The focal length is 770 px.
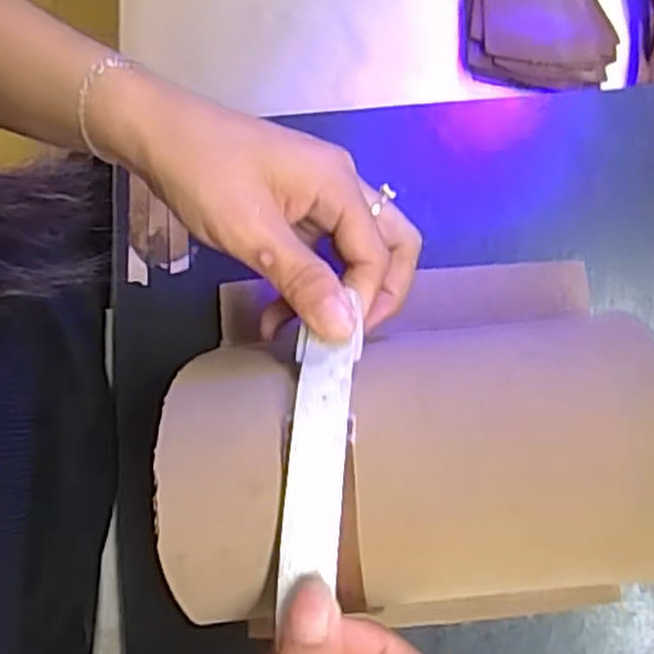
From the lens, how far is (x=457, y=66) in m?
0.429

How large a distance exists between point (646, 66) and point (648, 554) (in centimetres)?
26.1

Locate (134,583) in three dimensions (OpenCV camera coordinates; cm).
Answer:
(-9.7, 12.8, 40.8)

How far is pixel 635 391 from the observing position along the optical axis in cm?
27.6

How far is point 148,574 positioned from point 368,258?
217 millimetres

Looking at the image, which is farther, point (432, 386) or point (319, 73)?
point (319, 73)

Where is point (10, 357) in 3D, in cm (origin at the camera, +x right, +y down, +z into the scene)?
(-10.1, 0.9, 25.4)

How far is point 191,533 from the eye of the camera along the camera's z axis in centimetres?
26.9

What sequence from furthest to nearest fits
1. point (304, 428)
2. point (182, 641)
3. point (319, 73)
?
point (319, 73), point (182, 641), point (304, 428)

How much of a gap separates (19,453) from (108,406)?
0.156 metres

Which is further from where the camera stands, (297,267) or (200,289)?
(200,289)

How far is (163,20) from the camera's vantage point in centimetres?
44.5

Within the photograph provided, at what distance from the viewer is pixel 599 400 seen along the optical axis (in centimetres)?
27.8

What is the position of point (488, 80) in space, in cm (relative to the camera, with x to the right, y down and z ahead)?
(9.2, -14.0, 42.3)

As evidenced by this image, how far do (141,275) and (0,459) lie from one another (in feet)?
0.556

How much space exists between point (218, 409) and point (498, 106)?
0.748 feet

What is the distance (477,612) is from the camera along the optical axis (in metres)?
0.366

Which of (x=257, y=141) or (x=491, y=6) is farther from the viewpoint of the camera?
(x=491, y=6)

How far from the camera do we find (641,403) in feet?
0.897

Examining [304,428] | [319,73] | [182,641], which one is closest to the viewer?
[304,428]

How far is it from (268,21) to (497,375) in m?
0.264

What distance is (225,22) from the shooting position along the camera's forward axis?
0.435 m

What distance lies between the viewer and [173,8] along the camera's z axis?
44.6 cm
